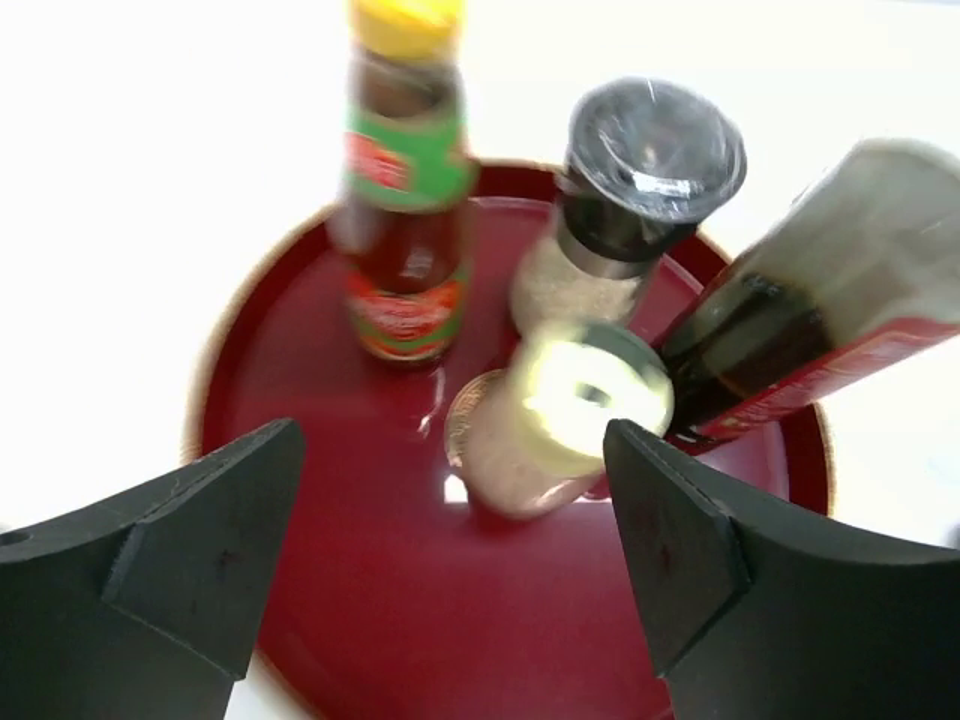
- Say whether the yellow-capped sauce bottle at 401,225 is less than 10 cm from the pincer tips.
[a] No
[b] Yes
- [b] Yes
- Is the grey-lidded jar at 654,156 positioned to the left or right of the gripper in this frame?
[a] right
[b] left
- [a] right
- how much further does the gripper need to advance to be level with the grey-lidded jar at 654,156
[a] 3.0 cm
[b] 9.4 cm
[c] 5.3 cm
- [b] 9.4 cm
